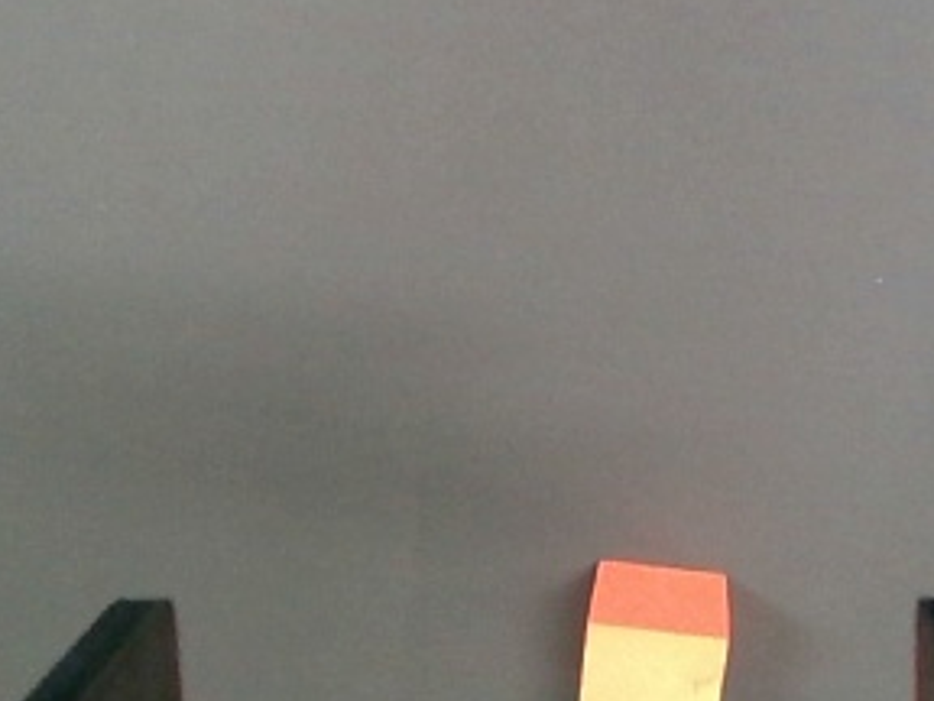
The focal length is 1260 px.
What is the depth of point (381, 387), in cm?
58.4
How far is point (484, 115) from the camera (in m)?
0.560
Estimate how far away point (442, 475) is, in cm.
58.9
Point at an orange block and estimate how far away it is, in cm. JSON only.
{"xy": [659, 663], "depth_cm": 53.3}
